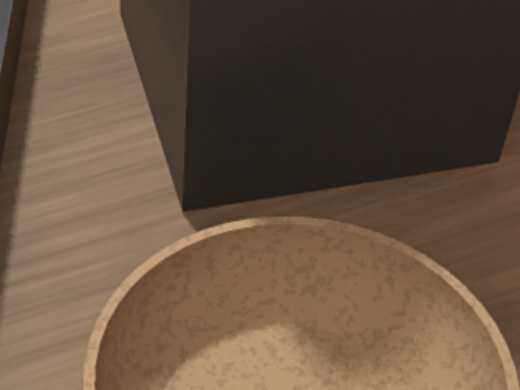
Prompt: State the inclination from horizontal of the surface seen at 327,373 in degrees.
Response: 0°

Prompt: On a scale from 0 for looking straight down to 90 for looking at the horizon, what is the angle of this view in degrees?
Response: 44°

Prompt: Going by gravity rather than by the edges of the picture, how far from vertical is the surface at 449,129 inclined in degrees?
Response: 0°

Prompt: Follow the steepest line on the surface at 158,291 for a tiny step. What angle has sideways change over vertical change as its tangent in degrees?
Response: 21°

